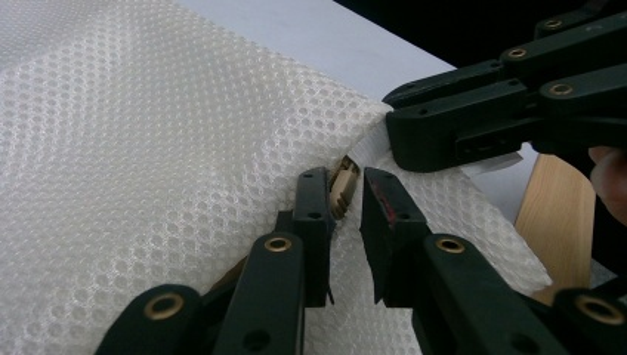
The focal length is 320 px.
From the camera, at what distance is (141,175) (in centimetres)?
14.9

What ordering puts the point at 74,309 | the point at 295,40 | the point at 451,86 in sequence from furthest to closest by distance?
the point at 295,40
the point at 451,86
the point at 74,309

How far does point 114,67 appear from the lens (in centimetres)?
18.1

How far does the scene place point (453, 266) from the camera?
6.0 cm

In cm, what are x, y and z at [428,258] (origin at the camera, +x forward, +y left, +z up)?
(6.5, -2.3, -1.6)

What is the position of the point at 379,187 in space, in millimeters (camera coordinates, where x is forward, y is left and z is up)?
(89, -18, -3)

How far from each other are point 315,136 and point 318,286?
2.58 inches

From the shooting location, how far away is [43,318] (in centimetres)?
8.9

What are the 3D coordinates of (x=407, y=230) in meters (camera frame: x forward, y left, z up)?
(0.072, -0.021, -0.012)

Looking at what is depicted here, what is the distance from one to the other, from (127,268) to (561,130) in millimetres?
138

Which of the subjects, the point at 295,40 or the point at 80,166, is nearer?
the point at 80,166

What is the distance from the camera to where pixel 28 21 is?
0.615ft

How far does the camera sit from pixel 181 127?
158 mm

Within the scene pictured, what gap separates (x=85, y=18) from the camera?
19.5 centimetres

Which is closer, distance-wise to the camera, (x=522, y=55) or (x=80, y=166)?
(x=522, y=55)

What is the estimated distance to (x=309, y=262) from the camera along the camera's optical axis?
7.2cm

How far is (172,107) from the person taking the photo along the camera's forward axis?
165 millimetres

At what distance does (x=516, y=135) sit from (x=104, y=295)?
0.136 m

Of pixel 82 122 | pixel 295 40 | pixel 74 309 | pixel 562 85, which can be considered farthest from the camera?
pixel 295 40

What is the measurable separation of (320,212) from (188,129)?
0.107m

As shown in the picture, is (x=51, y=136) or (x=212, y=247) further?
(x=51, y=136)

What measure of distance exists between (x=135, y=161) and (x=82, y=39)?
3.69 inches
